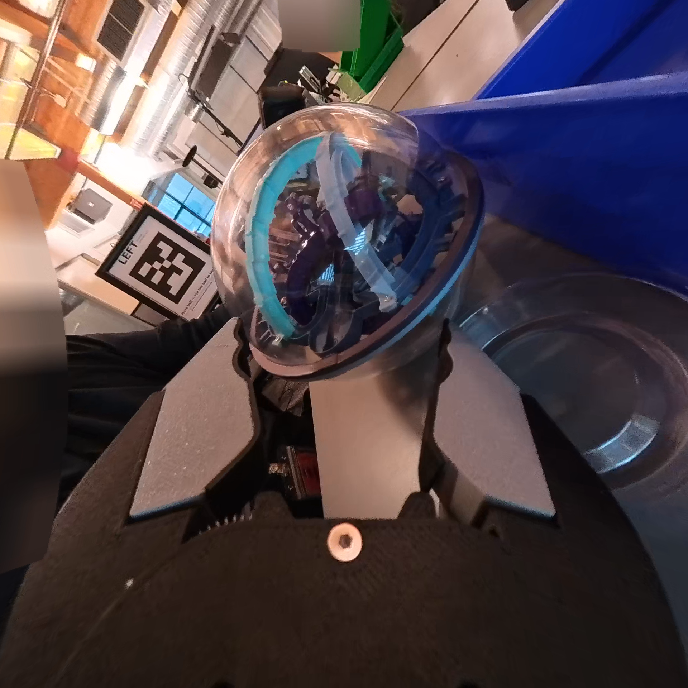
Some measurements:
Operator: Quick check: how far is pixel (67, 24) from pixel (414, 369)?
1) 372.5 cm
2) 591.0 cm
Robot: 2) 591.0 cm
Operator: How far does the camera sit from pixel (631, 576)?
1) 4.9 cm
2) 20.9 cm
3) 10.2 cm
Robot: 1) 4.9 cm
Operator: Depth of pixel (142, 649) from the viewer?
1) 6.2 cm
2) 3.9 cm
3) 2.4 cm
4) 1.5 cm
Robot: 2) 3.9 cm
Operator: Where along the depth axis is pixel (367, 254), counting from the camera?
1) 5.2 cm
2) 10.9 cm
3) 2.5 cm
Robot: 2) 10.9 cm
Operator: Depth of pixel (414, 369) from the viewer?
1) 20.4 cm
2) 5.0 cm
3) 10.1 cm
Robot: 1) 20.4 cm
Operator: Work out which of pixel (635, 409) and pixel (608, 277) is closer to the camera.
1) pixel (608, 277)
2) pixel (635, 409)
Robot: 2) pixel (635, 409)
